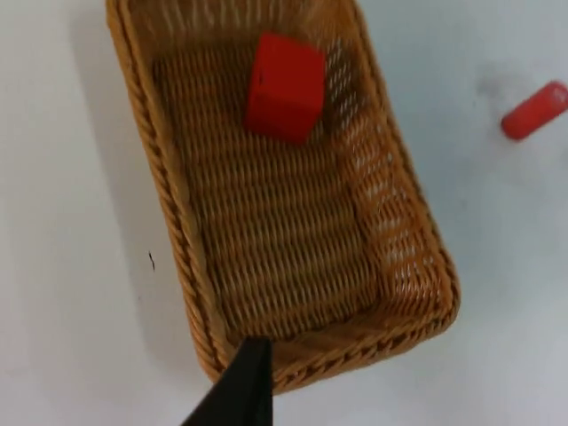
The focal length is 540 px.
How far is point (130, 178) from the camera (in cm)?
40.3
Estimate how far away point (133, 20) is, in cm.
40.1
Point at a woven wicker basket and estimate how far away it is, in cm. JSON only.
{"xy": [308, 248], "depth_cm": 41.4}
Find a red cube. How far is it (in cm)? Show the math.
Location: (285, 106)
Opposite edges: (277, 138), (297, 42)
Size in the image = sqrt((297 - 277)^2 + (138 - 42)^2) = 98 px
Physical size ≈ 7.3 cm
Depth = focal length * physical size / size in the image = 540 * 7.3 / 98 = 40.2 cm
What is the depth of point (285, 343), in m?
0.38
